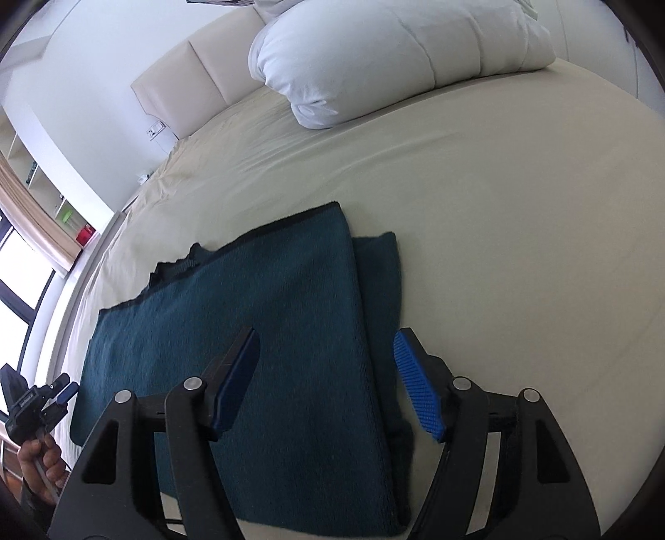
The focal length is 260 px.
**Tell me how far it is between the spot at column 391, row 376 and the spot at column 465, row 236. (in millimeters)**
About 109 mm

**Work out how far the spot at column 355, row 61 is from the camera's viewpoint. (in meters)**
About 0.225 m

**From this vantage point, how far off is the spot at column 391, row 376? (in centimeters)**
About 13.2 cm

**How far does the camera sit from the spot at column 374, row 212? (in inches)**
About 8.4 in

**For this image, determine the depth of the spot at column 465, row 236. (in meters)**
About 0.162 m

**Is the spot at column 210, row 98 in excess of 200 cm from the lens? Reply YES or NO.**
NO

